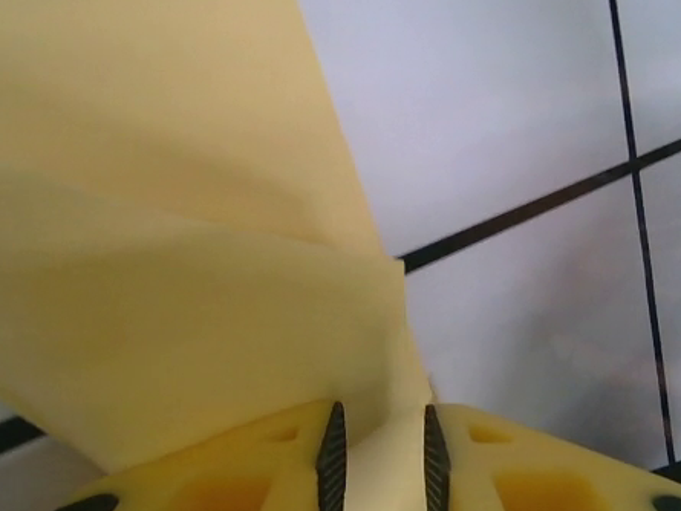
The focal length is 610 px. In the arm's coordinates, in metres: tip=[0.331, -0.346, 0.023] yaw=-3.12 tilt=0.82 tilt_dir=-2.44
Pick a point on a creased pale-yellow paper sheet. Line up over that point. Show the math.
Creased pale-yellow paper sheet: pixel (136, 244)
Where the gripper would land: (365, 422)
Error right in the image: about -0.035 m
Error up in the image: about 0.030 m
Image right, in the arm's axes = (cos(yaw), sin(yaw)) = (cos(-3.12), sin(-3.12)) = (-1.000, -0.022)
Image up, in the arm's axes = (-sin(yaw), cos(yaw)) = (0.022, -1.000)
Move = error right * image right + error up * image up = -0.035 * (-1.000, -0.022) + 0.030 * (0.022, -1.000) = (0.036, -0.029) m
Goal = tip + move = (0.331, -0.346) + (0.036, -0.029) = (0.367, -0.375) m
Distance to move = sqrt(0.036^2 + (-0.029)^2) = 0.046 m
Lined up to begin with (within 0.02 m)? 0.046 >= 0.02, so no
